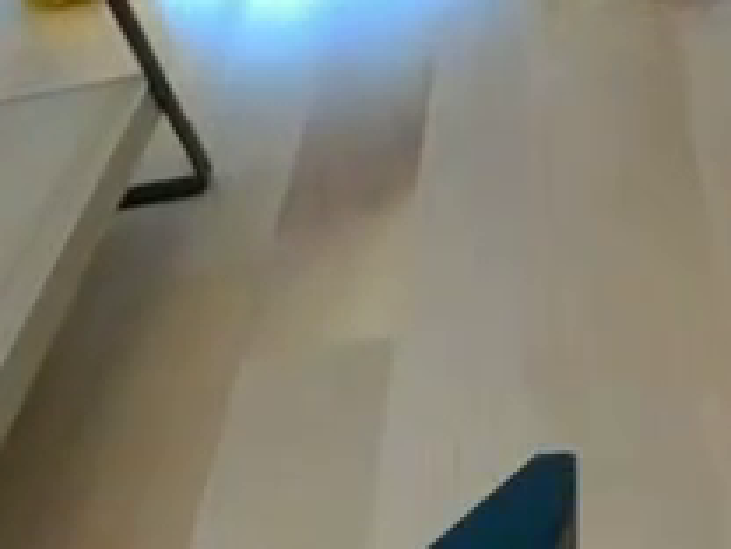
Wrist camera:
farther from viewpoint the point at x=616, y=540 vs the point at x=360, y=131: The point at x=360, y=131
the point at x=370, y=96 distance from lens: 44 cm
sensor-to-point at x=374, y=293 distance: 35 cm
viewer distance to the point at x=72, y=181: 36 cm
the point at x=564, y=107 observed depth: 39 cm
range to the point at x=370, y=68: 45 cm
